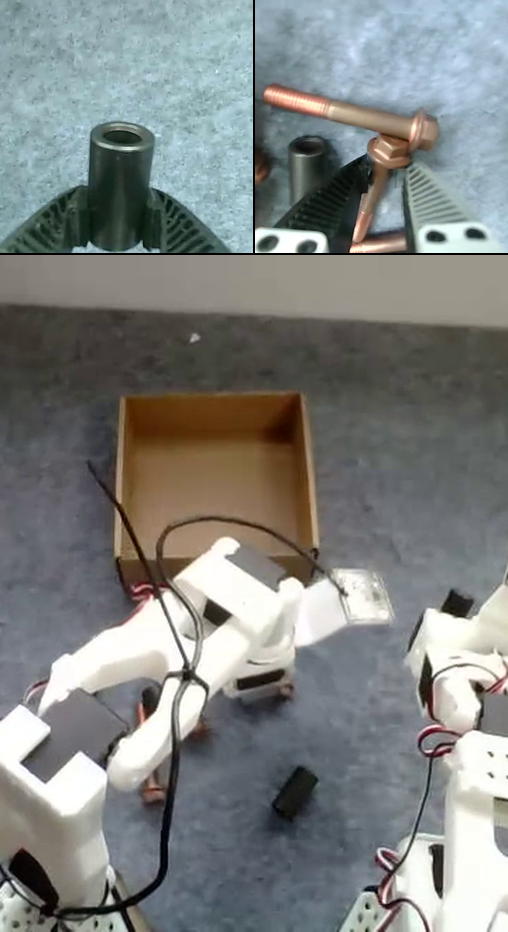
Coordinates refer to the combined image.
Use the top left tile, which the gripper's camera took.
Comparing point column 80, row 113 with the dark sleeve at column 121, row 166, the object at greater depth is point column 80, row 113.
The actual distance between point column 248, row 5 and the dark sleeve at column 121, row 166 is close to 140 mm.
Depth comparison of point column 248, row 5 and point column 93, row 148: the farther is point column 248, row 5.
